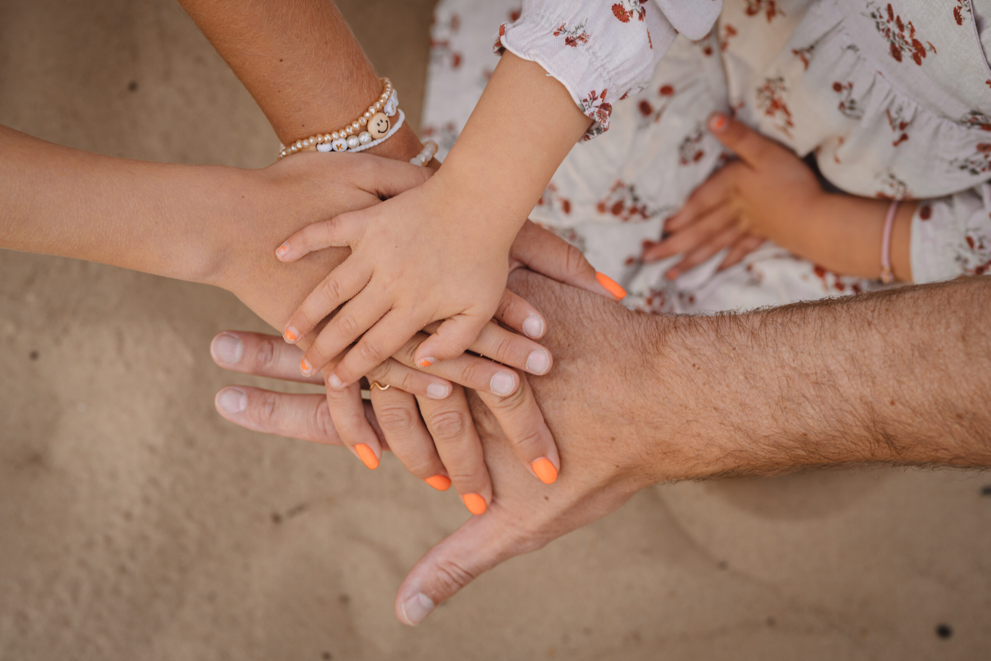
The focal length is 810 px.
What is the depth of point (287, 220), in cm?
32.1
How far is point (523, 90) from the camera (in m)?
0.300
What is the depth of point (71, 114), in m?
0.453
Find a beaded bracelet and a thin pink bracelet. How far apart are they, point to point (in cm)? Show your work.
Beaded bracelet: at (356, 127), depth: about 33.8 cm
Thin pink bracelet: at (887, 244), depth: about 38.8 cm
Difference across the image: about 25.0 cm
Depth difference = 38.8 - 33.8 = 5.0 cm
Distance = sqrt(difference across the image^2 + depth difference^2) = sqrt(25.0^2 + 5.0^2) = 25.5 cm
